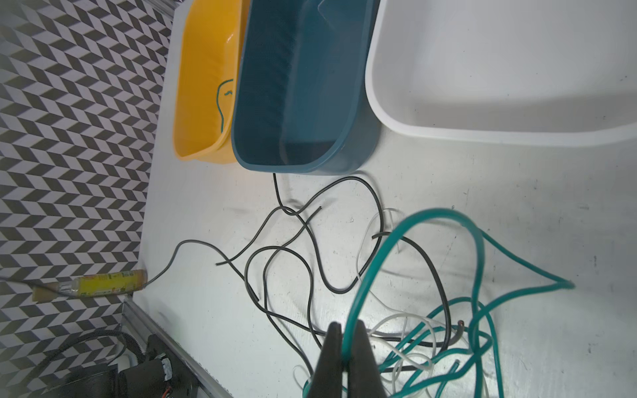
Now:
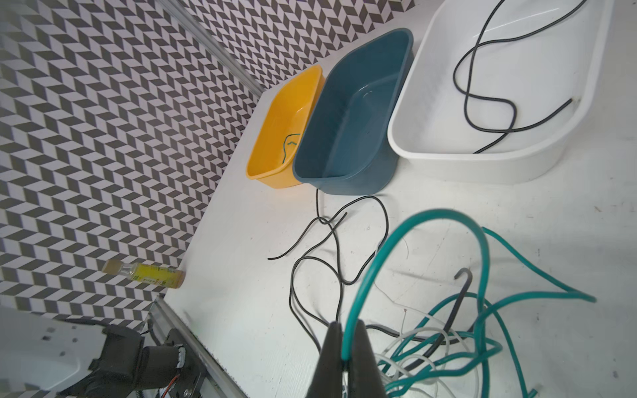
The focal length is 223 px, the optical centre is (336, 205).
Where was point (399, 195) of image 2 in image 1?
[387, 172]
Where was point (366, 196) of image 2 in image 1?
[346, 177]
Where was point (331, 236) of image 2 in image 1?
[305, 231]
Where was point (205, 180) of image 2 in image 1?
[135, 153]
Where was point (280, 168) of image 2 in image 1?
[219, 142]
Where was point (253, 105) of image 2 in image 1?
[167, 33]
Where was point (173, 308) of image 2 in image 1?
[145, 311]
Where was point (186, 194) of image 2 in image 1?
[115, 176]
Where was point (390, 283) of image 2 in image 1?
[388, 299]
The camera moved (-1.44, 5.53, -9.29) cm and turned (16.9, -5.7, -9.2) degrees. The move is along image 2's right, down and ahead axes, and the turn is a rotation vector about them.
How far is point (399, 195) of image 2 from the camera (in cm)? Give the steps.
In image 1: (387, 172)
Lens distortion: small
Corrected for the turn = (387, 172) rotated by (-16.9, 5.7, 9.2) degrees = (411, 249)
Disparity in y = 249 − 195 = 54 px
Pixels from centre = 249 − 205 = 44 px
Depth = (focal length × move down − pixels from centre × move ahead) / disparity = (223 × 5.53 − 44 × (-9.29)) / 54 = (1233.19 − (-408.76)) / 54 = 1641.95 / 54 = 30.4 cm
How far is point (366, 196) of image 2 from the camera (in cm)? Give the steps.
In image 1: (346, 177)
Lens distortion: small
Corrected for the turn = (346, 177) rotated by (-16.9, 5.7, 9.2) degrees = (368, 247)
Disparity in y = 247 − 196 = 51 px
Pixels from centre = 247 − 205 = 42 px
Depth = (focal length × move down − pixels from centre × move ahead) / disparity = (223 × 5.53 − 42 × (-9.29)) / 51 = (1233.19 − (-390.18)) / 51 = 1623.37 / 51 = 31.8 cm
